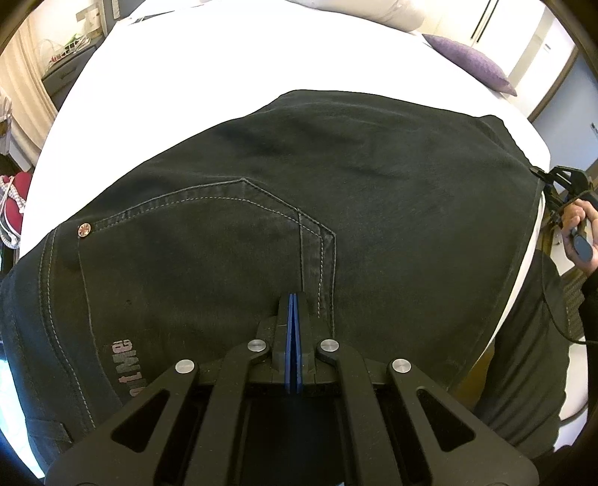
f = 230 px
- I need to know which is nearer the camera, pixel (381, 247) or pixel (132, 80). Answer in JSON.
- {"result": "pixel (381, 247)"}
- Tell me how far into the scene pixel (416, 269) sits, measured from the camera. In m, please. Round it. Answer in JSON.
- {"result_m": 0.14}
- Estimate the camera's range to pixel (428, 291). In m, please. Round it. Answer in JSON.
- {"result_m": 0.14}
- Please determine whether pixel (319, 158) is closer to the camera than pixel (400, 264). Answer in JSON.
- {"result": false}
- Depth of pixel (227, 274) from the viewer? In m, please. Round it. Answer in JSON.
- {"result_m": 0.13}
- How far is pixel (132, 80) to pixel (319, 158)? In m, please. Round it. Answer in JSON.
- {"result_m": 0.32}
